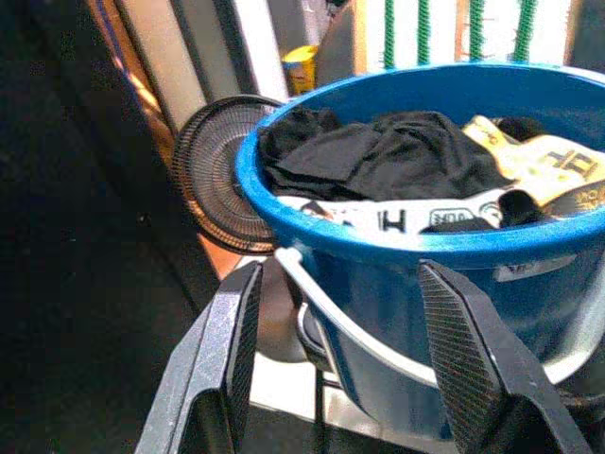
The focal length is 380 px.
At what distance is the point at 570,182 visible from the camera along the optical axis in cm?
27.4

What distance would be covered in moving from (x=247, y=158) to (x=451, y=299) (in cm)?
25.2

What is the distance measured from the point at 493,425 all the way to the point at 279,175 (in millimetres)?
276

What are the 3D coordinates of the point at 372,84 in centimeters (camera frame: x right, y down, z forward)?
(8.1, -15.6, 43.0)

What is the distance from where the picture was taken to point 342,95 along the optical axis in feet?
1.41

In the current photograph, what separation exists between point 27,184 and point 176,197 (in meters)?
0.29

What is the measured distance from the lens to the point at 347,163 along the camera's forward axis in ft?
1.04

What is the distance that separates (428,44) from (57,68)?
20.06 inches

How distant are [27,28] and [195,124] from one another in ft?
0.99

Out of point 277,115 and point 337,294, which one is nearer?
point 337,294

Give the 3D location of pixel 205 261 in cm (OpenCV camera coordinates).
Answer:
(-22.0, 9.0, 86.9)

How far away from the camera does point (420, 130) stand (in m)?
0.33

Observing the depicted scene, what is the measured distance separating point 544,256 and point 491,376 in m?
0.12

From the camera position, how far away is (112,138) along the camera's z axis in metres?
0.62

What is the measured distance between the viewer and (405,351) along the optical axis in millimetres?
232

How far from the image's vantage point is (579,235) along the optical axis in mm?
163

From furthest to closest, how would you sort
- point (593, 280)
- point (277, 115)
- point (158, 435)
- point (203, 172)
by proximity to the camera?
point (203, 172), point (277, 115), point (593, 280), point (158, 435)

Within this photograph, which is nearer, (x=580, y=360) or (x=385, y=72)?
(x=580, y=360)

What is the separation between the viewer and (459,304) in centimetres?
8.5

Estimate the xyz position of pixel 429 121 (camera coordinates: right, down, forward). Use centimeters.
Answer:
(11.8, -9.3, 34.8)

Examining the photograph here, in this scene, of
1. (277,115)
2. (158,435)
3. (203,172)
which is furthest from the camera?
(203,172)

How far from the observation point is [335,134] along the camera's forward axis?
359 mm
